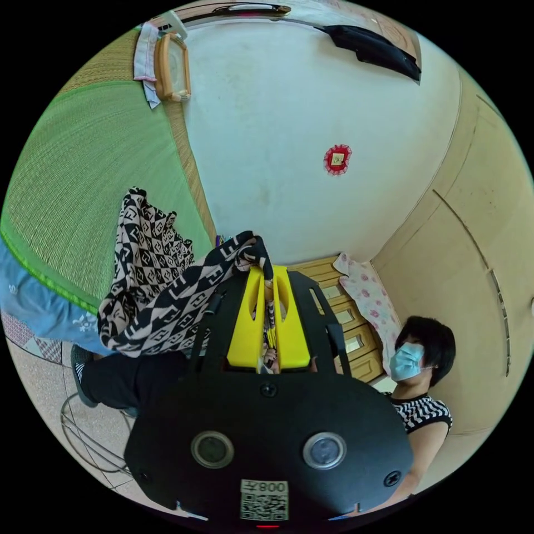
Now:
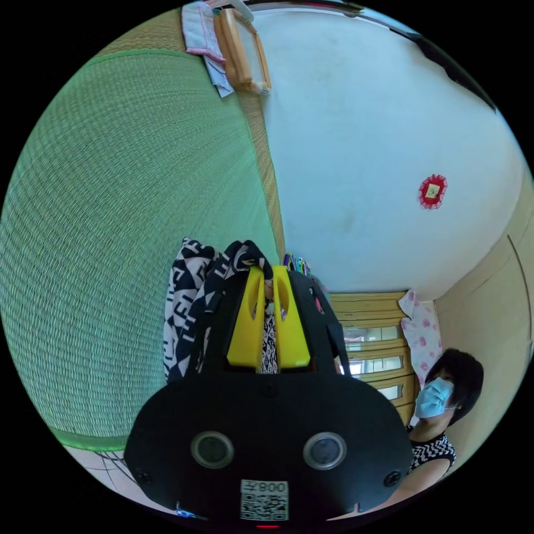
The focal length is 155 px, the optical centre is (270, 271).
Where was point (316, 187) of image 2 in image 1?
[232, 169]
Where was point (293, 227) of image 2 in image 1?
[218, 209]
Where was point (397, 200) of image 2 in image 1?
[305, 171]
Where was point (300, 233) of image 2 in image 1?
[226, 214]
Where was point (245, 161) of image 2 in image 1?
[167, 152]
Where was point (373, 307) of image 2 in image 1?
[310, 273]
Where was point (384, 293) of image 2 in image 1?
[318, 260]
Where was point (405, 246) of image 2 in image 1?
[324, 211]
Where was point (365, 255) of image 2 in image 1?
[289, 225]
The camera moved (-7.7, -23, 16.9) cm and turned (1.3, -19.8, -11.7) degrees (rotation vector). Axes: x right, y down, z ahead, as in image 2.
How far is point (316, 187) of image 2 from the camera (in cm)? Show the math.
In image 1: (232, 169)
Lens distortion: too large to triangulate
Depth ≈ 96.6 cm
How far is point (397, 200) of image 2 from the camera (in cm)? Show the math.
In image 1: (305, 171)
Lens distortion: too large to triangulate
Depth ≈ 88.3 cm
